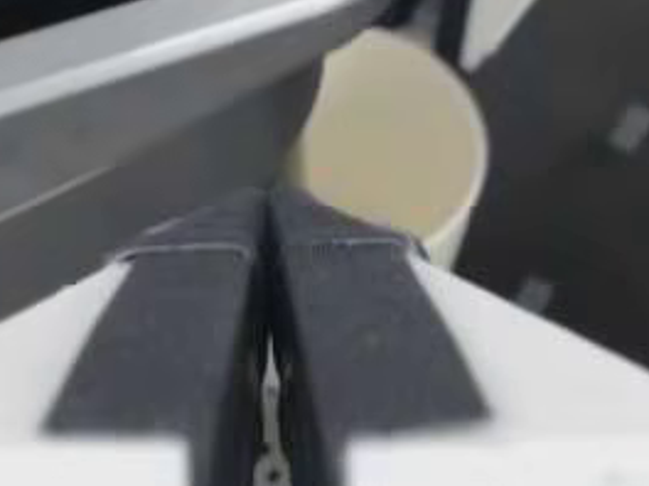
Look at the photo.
**Question:** Need to know if the spot at pixel <505, 227> is further from the camera than the spot at pixel <293, 92>. Return a boolean.
**Answer:** true

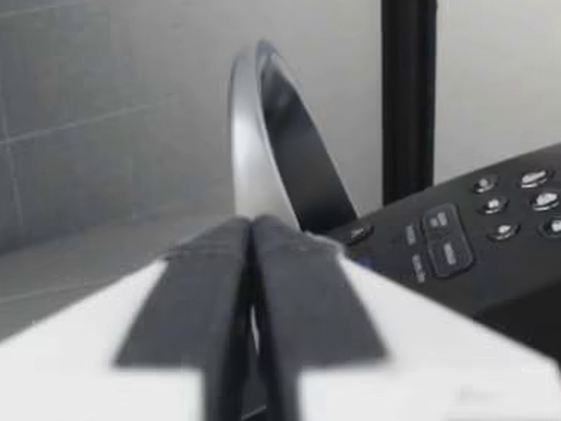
**Question:** Need to know if the spot at pixel <79, 192> is further from the camera than the spot at pixel <514, 304>. Return a boolean.
**Answer:** true

